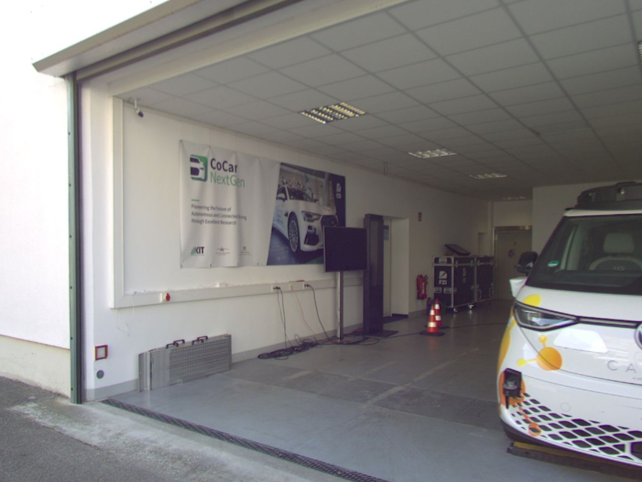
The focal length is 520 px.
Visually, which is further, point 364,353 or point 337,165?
point 337,165

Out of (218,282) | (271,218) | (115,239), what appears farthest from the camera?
(271,218)

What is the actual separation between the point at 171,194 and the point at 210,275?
114 cm

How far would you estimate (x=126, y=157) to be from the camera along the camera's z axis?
5277mm

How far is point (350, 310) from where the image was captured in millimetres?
9336

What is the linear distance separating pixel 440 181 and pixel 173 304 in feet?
24.5

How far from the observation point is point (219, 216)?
6509 millimetres

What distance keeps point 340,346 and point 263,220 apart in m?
2.51

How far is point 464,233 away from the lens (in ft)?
48.7

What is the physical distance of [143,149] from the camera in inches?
218

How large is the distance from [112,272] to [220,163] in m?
2.10

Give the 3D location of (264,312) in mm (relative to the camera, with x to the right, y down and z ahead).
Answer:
(-788, 983, 7310)

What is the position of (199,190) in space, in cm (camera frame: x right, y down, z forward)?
(-147, -60, 622)

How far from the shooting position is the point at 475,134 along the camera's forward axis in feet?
24.1

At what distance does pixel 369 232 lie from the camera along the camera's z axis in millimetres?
9974

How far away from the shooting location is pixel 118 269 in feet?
16.8

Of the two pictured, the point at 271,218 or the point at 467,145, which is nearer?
the point at 271,218

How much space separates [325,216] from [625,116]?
13.4 feet

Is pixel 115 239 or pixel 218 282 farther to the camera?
pixel 218 282

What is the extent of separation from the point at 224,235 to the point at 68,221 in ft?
6.93

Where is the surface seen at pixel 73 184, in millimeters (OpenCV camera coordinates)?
(-2400, -539, 4820)

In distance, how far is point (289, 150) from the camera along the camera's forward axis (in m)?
7.91

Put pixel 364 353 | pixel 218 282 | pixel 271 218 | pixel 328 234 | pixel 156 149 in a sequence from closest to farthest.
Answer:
pixel 156 149, pixel 218 282, pixel 271 218, pixel 364 353, pixel 328 234
